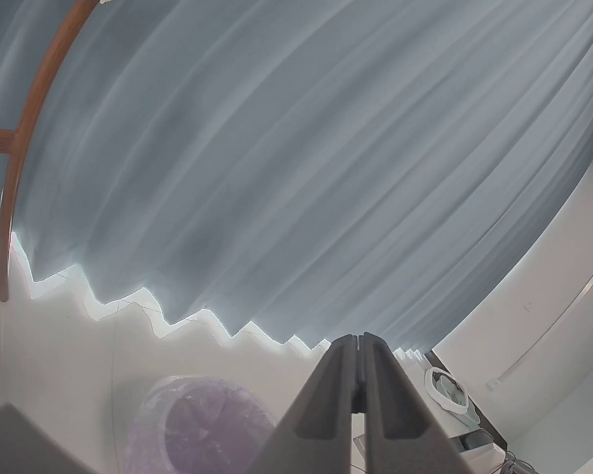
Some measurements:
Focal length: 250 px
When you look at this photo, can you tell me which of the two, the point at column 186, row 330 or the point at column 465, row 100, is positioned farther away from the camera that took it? The point at column 186, row 330
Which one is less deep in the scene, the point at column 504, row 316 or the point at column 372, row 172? The point at column 372, row 172
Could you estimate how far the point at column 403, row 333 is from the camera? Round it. 136 cm
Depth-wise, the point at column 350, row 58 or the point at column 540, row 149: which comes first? The point at column 350, row 58
